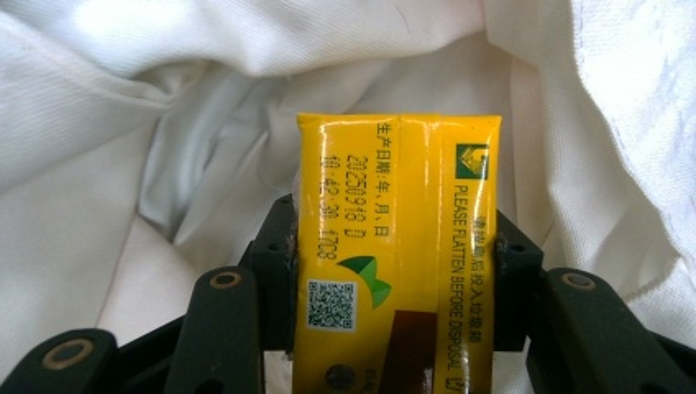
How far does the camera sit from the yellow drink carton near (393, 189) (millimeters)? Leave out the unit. 71
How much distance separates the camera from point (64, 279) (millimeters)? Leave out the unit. 122
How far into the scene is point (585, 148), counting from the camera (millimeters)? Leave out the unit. 104
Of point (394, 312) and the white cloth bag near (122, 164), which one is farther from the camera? white cloth bag near (122, 164)
